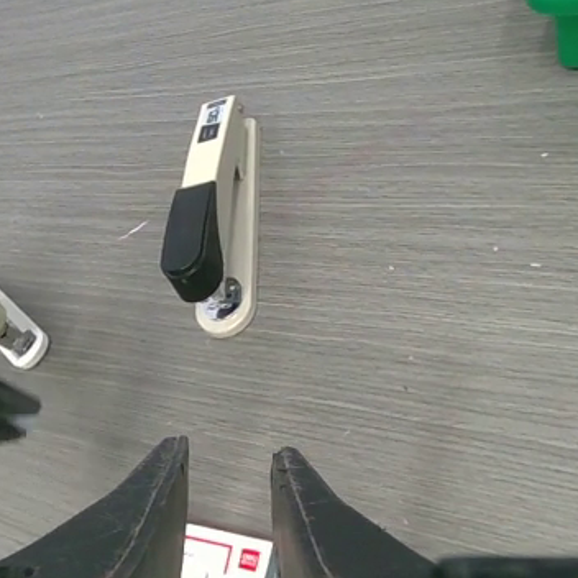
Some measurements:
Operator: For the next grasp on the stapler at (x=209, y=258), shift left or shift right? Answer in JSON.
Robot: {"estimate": "left"}
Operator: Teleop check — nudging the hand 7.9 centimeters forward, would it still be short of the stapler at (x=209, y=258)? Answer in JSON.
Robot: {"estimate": true}
